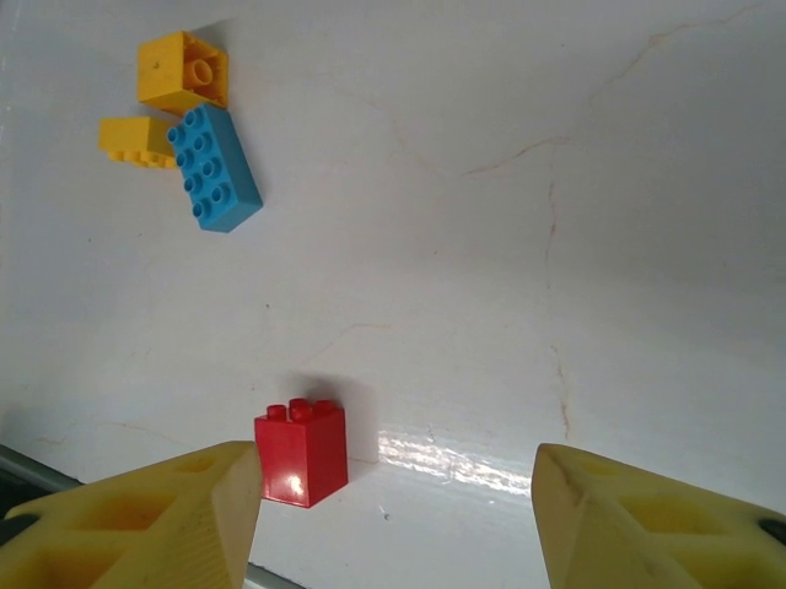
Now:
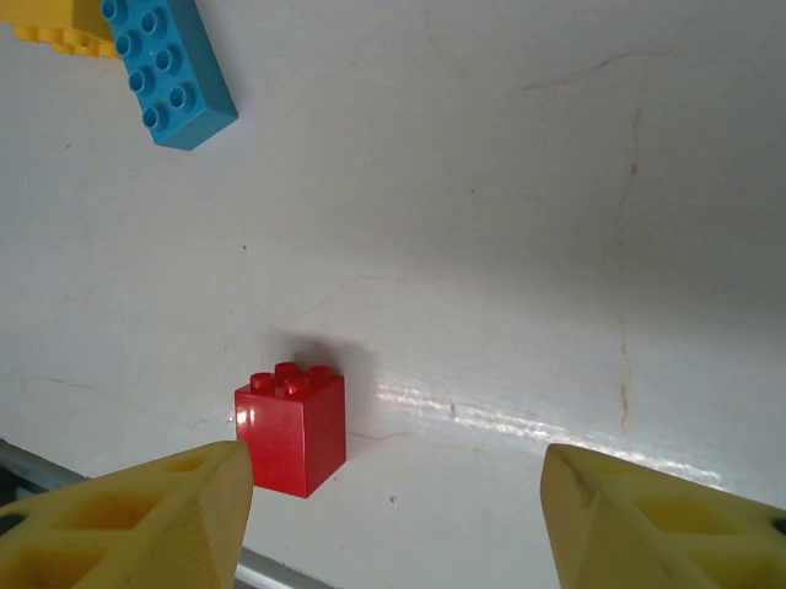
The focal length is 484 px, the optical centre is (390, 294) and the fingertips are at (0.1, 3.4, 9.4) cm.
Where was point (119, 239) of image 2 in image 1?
[174, 305]
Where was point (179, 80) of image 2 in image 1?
[219, 182]
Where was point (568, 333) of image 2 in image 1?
[515, 362]
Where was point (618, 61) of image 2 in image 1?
[533, 149]
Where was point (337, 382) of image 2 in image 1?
[338, 412]
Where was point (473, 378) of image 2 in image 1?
[445, 405]
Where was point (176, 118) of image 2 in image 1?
[216, 209]
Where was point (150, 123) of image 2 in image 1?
[197, 214]
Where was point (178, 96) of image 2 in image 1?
[218, 193]
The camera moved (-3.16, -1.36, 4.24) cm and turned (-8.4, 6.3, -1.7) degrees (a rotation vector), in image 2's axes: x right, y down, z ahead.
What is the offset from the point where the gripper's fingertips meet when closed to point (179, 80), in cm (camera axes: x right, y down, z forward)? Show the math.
Same point in image 1: (219, 182)
Lens distortion: small
With the camera's turn undone = (219, 182) rotated by (8.4, -6.3, 1.7) degrees = (151, 90)
Parallax in x = 151 - 179 = -28 px
Pixels from centre = 151 - 390 = -239 px
Depth = (focal length * move right - pixels from centre * move ahead) / parallax = (484 * (-3.16) - (-239) * 4.24) / (-28) = (-1529.44 - (-1013.36)) / (-28) = -516.08 / (-28) = 18.4 cm
Right of the camera = (x - centre x) * depth / focal length = (179 - 390) * 18.4 / 484 = -8.0 cm
Down from the camera = (y - centre y) * depth / focal length = (80 - 294) * 18.4 / 484 = -8.1 cm
From the fingertips = (right, down, depth) - fingertips = (-8.0, -8.1, 18.4) - (0.1, 3.4, 9.4) = (-8.1, -11.5, 9.0) cm
Is that point where the fingertips would close? no
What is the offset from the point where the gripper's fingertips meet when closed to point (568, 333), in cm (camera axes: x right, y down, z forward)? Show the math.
Same point in image 1: (515, 362)
Lens distortion: small
With the camera's turn undone = (515, 362) rotated by (8.4, -6.3, 1.7) degrees = (458, 293)
Parallax in x = 458 - 568 = -110 px
Pixels from centre = 458 - 390 = 68 px
Depth = (focal length * move right - pixels from centre * move ahead) / parallax = (484 * (-3.16) - 68 * 4.24) / (-110) = (-1529.44 - 288.32) / (-110) = -1817.76 / (-110) = 16.5 cm
Right of the camera = (x - centre x) * depth / focal length = (568 - 390) * 16.5 / 484 = 6.1 cm
Down from the camera = (y - centre y) * depth / focal length = (333 - 294) * 16.5 / 484 = 1.3 cm
From the fingertips = (right, down, depth) - fingertips = (6.1, 1.3, 16.5) - (0.1, 3.4, 9.4) = (6.0, -2.1, 7.1) cm
Is that point where the fingertips would close? no
